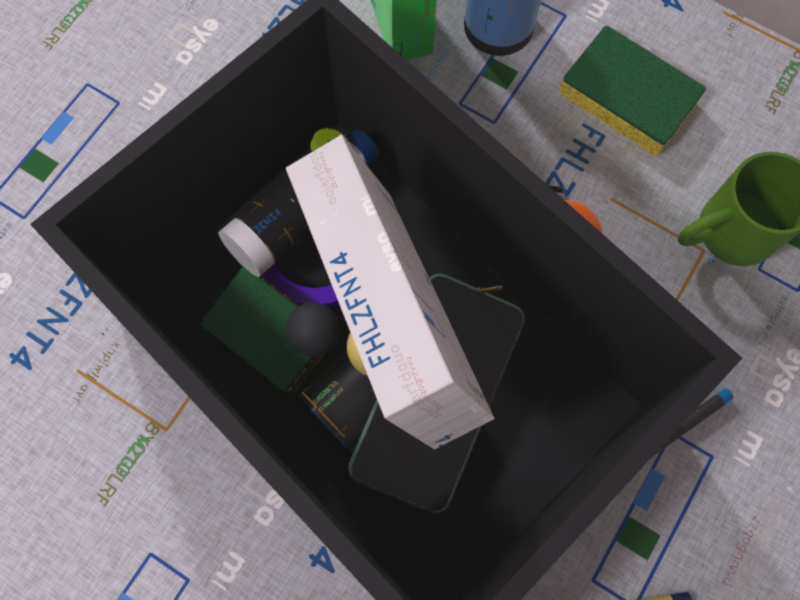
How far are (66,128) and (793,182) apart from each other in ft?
2.052

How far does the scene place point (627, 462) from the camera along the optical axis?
50.2 centimetres

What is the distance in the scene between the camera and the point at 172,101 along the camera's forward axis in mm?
764

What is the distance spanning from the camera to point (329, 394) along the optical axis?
1.965 ft

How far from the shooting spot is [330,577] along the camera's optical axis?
64.4 cm

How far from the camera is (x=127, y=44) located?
0.781 meters

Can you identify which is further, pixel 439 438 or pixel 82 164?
pixel 82 164

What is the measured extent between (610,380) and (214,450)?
32.4cm

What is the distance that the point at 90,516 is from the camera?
0.657 metres

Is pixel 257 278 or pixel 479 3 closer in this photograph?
pixel 257 278

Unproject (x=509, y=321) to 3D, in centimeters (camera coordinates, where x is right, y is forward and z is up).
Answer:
(7.8, 60.2, -1.5)

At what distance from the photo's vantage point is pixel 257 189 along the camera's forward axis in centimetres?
73.0

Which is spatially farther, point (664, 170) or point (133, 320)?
point (664, 170)

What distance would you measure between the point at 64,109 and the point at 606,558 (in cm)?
60.3

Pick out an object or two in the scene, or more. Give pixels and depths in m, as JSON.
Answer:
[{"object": "sponge", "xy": [631, 90], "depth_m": 0.738}, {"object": "box", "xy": [387, 298], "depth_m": 0.472}]

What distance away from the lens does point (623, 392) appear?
0.684 metres

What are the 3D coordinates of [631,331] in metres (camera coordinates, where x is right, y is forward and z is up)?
(0.162, 0.591, -0.022)

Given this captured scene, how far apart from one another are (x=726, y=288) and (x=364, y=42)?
36.8cm
